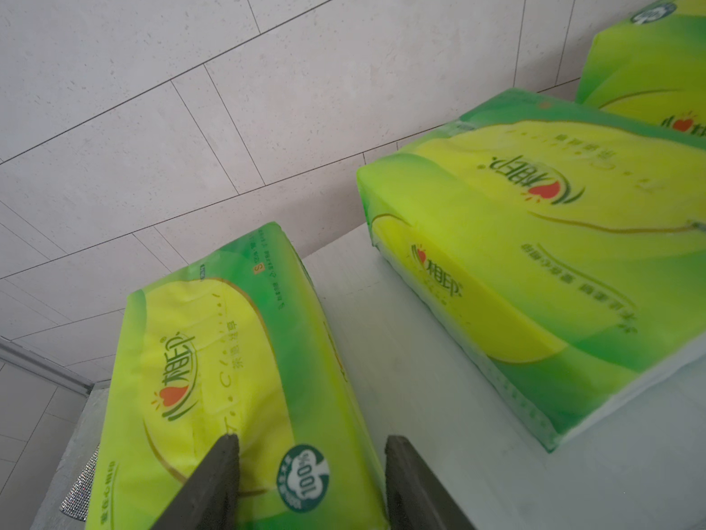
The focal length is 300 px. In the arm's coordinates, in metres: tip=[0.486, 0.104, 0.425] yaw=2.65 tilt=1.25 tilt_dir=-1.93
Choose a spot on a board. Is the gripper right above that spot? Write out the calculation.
Board: pixel (429, 363)
Going straight down, the gripper lands at: (313, 448)
Error right in the image ≈ 0.042 m
Error up in the image ≈ 0.049 m
Image right, in the arm's axes = (cos(yaw), sin(yaw)) = (cos(2.65), sin(2.65)) = (-0.882, 0.472)
Image up, in the arm's axes = (-sin(yaw), cos(yaw)) = (-0.472, -0.882)
Move = error right × image right + error up × image up = 0.042 × (-0.882, 0.472) + 0.049 × (-0.472, -0.882) = (-0.060, -0.023) m
Target = tip + move = (0.486, 0.104) + (-0.060, -0.023) = (0.426, 0.081) m
Distance to move = √((-0.060)² + (-0.023)²) = 0.064 m
Lined up (within 0.02 m)? 0.064 ≥ 0.02, so no
